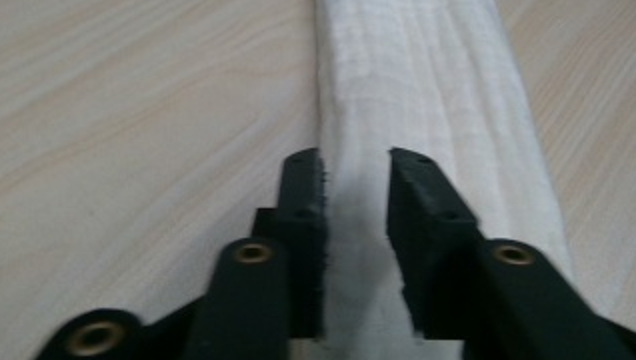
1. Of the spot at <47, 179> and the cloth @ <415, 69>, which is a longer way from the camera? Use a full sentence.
Of the spot at <47, 179> and the cloth @ <415, 69>, the one with the larger depth is the cloth @ <415, 69>.
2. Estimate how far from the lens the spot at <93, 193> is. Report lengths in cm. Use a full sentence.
Looking through the camera, the spot at <93, 193> is about 13.7 centimeters away.
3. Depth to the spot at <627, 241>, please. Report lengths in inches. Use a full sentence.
The camera is separated from the spot at <627, 241> by 5.6 inches.
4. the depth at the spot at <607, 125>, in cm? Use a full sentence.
Looking through the camera, the spot at <607, 125> is about 16.4 centimeters away.
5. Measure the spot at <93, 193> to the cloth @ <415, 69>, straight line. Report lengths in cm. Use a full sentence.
In the real scene, the spot at <93, 193> and the cloth @ <415, 69> are separated by 12.1 centimeters, point to point.
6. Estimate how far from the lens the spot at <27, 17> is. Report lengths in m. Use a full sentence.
The distance from the camera to the spot at <27, 17> is 0.169 meters.
